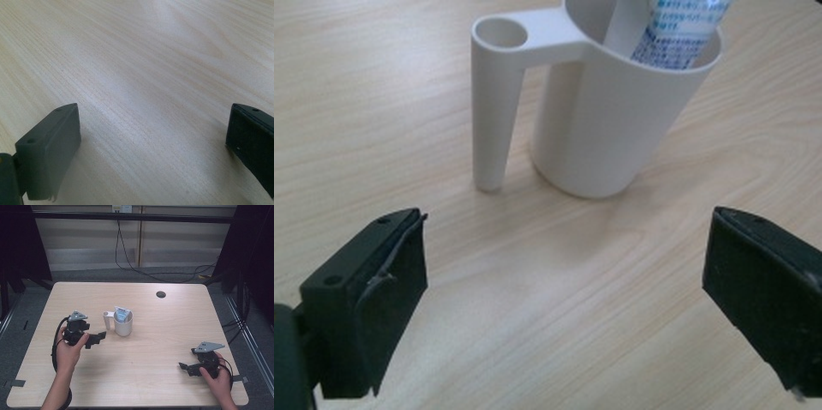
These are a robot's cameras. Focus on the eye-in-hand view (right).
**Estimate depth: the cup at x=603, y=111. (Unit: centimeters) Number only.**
16.7

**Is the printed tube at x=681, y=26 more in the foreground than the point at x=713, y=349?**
Yes

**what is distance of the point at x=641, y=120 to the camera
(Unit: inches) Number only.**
6.7

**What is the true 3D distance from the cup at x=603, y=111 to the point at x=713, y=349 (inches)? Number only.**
5.2

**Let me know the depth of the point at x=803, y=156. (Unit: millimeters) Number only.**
295

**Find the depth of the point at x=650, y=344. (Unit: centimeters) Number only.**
18.7

